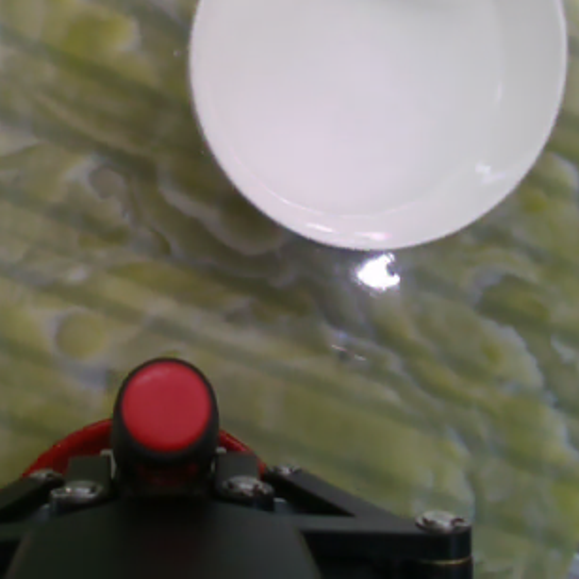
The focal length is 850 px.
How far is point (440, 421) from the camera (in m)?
0.512
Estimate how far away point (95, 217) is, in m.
0.475
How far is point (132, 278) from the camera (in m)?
0.481
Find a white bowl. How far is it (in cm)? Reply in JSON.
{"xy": [381, 31], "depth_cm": 46.3}
